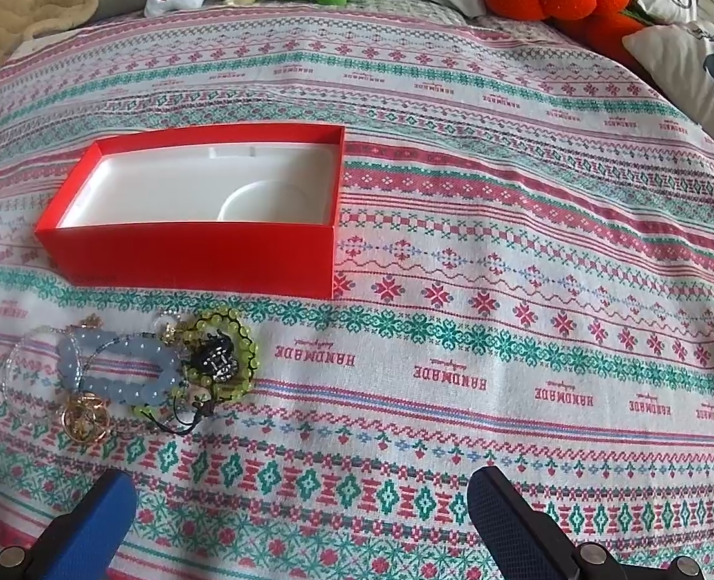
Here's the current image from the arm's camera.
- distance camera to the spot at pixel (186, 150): 24.0 centimetres.
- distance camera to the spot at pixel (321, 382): 19.6 centimetres.
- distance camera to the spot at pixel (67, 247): 19.1 centimetres.
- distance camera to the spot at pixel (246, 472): 16.1 centimetres.
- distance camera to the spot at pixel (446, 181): 28.7 centimetres.
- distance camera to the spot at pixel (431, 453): 17.9 centimetres.
